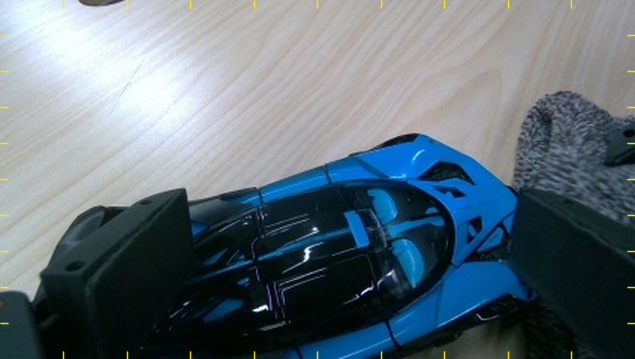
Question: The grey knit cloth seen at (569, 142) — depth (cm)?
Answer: 12.2 cm.

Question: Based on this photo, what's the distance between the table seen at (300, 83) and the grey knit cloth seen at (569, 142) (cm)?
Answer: 12.6 cm.

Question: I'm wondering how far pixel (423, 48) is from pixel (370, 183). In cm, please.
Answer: 11.7 cm.

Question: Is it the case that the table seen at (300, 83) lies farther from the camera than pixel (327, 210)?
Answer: Yes.

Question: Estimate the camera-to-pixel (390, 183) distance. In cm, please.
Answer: 11.3 cm.

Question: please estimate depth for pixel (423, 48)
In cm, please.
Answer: 18.9 cm.

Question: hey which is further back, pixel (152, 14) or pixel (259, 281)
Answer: Pixel (152, 14).

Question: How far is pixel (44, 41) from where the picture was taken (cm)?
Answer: 21.4 cm.

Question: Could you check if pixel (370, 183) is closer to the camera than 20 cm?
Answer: Yes.

